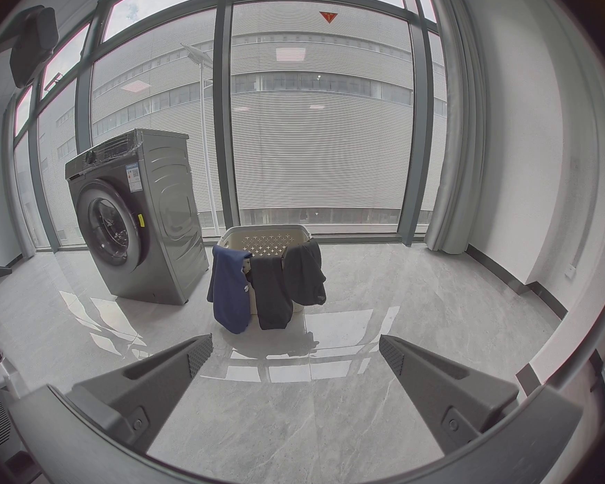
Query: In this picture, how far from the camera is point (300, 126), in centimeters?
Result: 116 cm
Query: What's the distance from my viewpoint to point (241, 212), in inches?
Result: 55 in
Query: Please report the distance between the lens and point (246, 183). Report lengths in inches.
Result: 51 in
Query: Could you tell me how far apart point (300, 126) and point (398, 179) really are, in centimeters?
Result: 91 cm
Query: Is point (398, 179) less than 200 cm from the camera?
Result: yes
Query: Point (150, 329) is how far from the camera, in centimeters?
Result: 62 cm
